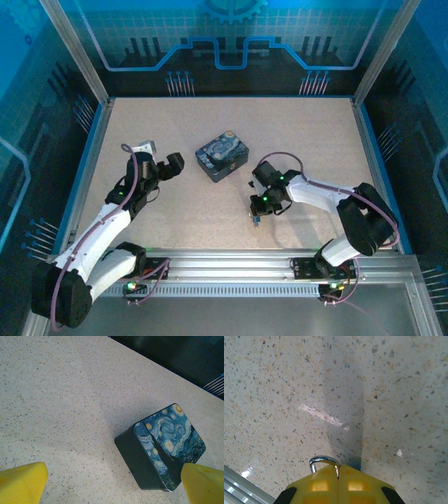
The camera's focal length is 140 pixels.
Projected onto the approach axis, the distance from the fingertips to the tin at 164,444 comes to 5.5 inches.
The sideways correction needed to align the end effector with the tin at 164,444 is 3.7 inches right.
